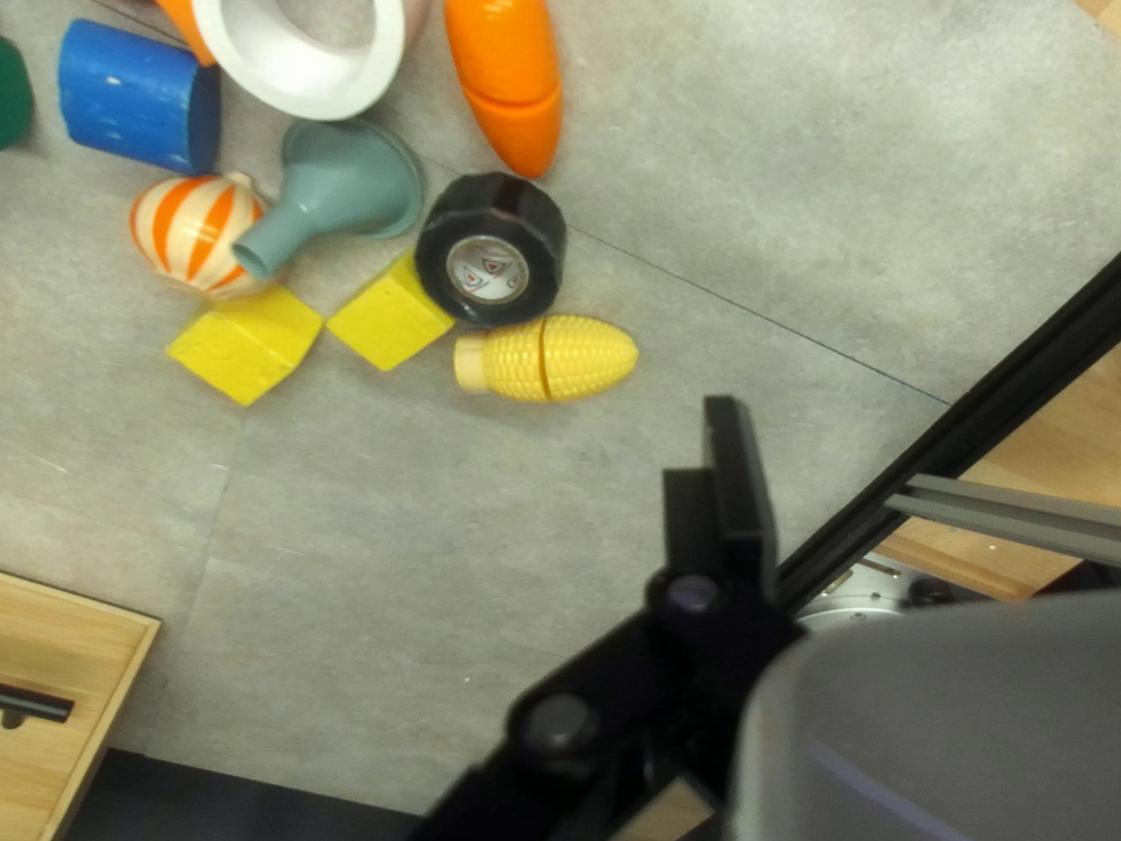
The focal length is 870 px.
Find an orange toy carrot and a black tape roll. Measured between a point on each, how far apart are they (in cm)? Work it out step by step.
Orange toy carrot: at (494, 4), depth ≈ 27.2 cm
Black tape roll: at (494, 234), depth ≈ 32.4 cm
Difference across the image ≈ 6.2 cm
Depth difference = 32.4 − 27.2 = 5.2 cm
Distance = √(difference across the image² + depth difference²) = √(6.2² + 5.2²) = 8.1 cm
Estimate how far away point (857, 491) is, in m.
0.47
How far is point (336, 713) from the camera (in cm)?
67.0
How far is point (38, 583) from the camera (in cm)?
54.9
